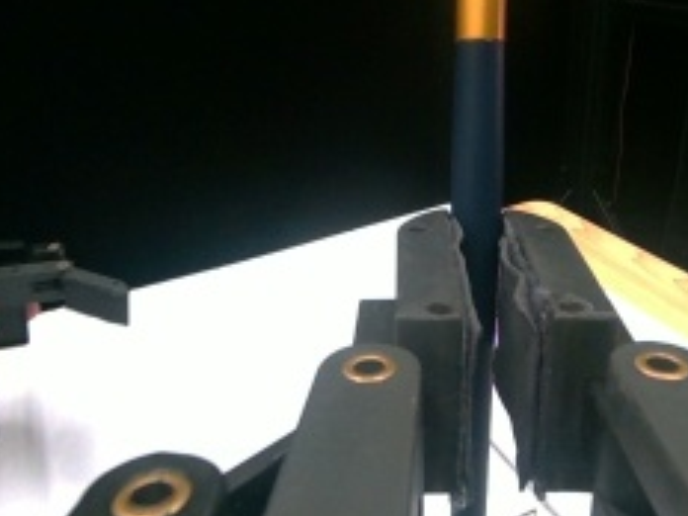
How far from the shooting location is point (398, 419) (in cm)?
6.3

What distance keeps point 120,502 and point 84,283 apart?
32.5 cm

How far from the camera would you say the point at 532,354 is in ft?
0.26

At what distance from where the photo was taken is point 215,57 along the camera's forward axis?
109.3 cm

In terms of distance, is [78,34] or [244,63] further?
[244,63]

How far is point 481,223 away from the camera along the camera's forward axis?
0.10m

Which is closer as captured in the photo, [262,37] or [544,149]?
[262,37]

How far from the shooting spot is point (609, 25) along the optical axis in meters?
1.29

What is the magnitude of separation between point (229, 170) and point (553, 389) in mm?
1138

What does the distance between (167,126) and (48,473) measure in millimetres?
813

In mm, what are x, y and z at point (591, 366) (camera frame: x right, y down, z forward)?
(30, 13, 75)

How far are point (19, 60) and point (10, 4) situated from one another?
0.08 metres

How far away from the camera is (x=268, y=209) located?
123.9 centimetres

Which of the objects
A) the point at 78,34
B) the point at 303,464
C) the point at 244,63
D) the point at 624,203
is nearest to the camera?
the point at 303,464

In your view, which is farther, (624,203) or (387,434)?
(624,203)

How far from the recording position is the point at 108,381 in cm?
44.0

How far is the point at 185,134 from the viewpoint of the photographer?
1.12 metres

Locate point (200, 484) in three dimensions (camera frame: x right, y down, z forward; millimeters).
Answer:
(-12, 20, 59)

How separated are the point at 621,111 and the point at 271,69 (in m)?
0.80

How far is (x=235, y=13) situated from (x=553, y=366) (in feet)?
3.62

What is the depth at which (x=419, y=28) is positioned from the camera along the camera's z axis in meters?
1.22

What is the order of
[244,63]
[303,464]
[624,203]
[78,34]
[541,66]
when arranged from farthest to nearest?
[624,203] → [541,66] → [244,63] → [78,34] → [303,464]

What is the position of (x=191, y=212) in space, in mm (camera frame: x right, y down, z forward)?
(-266, -83, 1181)
